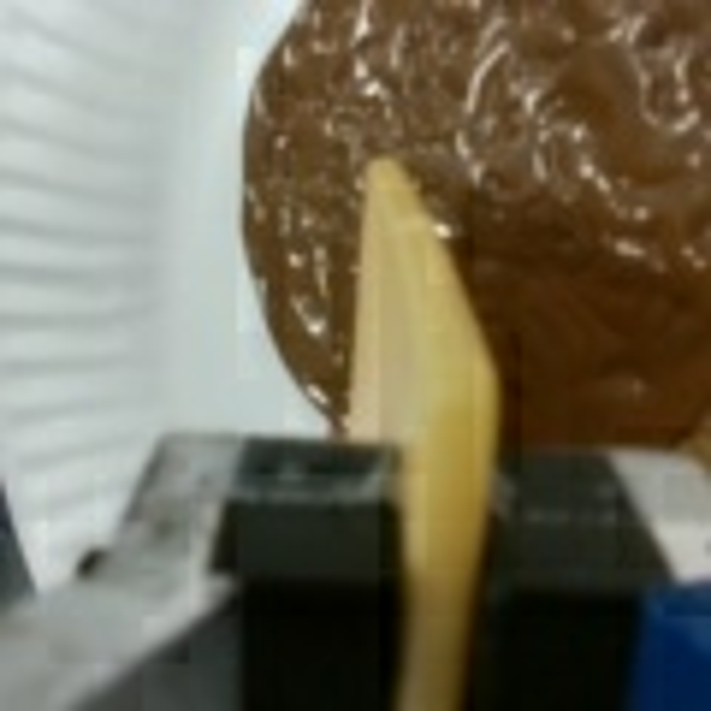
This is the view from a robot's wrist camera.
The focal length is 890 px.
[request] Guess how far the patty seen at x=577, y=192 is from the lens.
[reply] It's 0.102 m away.
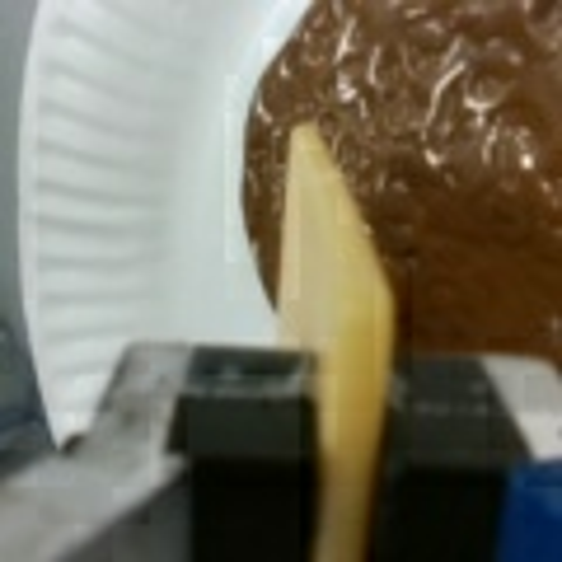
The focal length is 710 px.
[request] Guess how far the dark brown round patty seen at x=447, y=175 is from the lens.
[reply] It's 0.107 m away.
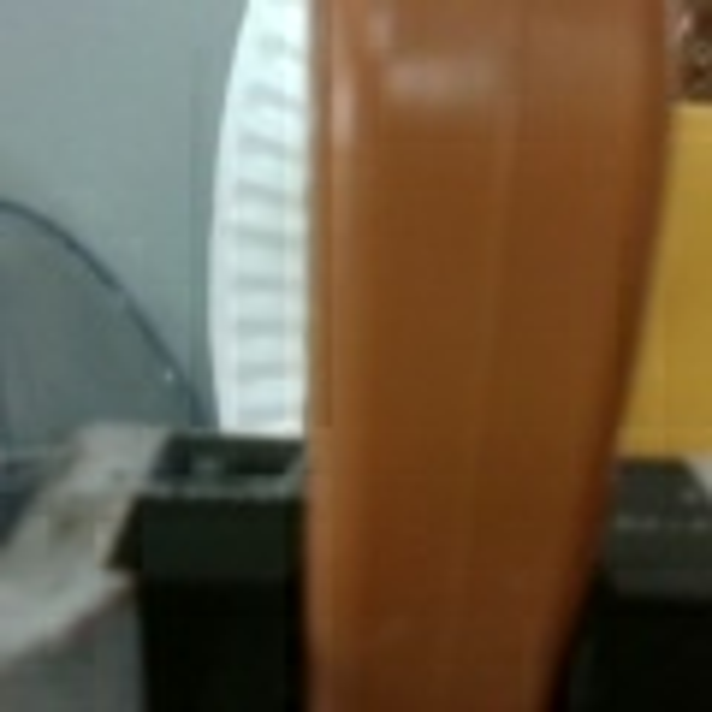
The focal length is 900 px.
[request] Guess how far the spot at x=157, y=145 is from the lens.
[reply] It's 0.222 m away.
